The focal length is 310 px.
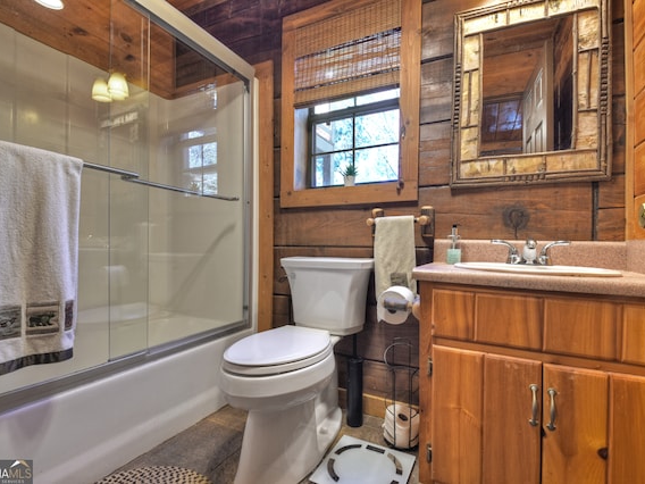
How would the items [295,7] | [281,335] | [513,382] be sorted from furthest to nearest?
[295,7]
[281,335]
[513,382]

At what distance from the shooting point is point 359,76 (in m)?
1.57

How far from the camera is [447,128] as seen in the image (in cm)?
139

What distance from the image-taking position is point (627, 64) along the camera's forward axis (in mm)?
1118

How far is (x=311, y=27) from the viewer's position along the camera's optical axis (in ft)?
5.49

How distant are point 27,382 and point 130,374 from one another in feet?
0.98

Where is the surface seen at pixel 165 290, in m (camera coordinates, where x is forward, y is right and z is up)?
(1.89, -0.97, -0.30)

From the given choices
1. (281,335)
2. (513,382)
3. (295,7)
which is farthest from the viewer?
(295,7)

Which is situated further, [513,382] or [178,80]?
[178,80]

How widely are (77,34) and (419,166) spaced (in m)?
1.93

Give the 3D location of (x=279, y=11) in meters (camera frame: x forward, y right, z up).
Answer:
(1.77, -0.25, 1.33)

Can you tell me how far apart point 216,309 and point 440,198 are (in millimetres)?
1388

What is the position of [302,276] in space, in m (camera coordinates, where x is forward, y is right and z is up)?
(1.48, -0.10, -0.17)

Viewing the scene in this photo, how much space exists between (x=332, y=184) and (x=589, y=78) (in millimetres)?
1160

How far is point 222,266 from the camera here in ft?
6.27

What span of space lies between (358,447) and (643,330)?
3.41 ft

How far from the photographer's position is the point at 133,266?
5.67 ft

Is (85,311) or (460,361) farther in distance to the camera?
(85,311)

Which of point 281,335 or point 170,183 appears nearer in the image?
point 281,335

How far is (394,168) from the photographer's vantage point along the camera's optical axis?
1.56 metres

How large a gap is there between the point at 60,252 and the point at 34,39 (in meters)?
1.34

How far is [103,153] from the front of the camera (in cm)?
161

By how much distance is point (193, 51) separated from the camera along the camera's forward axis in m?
1.68
